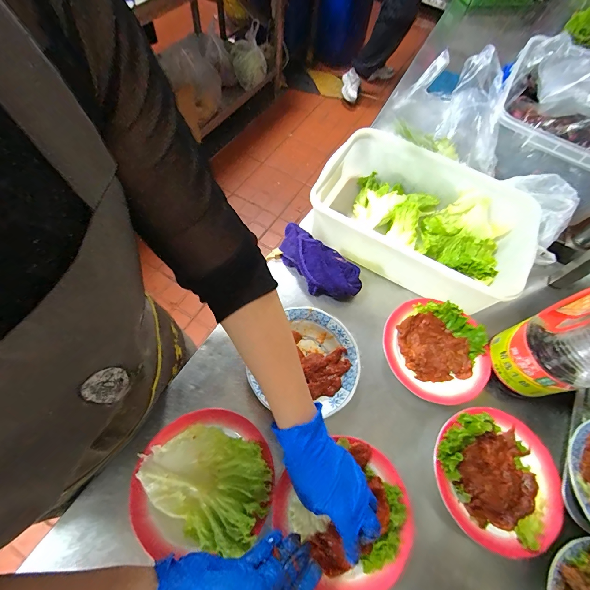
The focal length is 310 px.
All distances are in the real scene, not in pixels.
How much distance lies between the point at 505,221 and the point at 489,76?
27.7 centimetres

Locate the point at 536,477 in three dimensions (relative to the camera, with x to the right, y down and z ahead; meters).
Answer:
(0.330, 0.250, 0.418)

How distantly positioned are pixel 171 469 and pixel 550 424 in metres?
0.549

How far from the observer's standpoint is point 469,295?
0.473m

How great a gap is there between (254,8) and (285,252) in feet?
5.793

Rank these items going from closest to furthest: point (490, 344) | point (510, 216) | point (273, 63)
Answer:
point (490, 344)
point (510, 216)
point (273, 63)

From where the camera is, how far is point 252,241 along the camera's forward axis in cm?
32.1

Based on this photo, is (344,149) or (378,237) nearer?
(378,237)

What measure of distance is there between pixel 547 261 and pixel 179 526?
749 mm

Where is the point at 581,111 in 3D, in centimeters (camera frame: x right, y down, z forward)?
(46.7, -29.9, 49.8)

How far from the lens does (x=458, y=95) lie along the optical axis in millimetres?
558

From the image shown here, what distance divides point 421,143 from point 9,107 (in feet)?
1.926

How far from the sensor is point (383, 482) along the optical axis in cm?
39.5

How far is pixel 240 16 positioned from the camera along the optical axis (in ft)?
5.914

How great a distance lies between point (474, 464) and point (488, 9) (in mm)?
1480

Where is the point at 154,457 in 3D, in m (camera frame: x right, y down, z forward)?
(-0.174, 0.202, 0.380)

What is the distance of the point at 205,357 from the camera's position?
472mm

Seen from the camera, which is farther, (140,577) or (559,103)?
(559,103)

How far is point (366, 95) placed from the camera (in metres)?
1.826

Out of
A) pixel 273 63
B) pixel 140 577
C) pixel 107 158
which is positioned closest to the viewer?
pixel 107 158

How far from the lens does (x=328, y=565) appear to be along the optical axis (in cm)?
35.5

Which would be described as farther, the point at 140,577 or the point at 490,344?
the point at 490,344

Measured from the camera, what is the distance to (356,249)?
53.2 centimetres
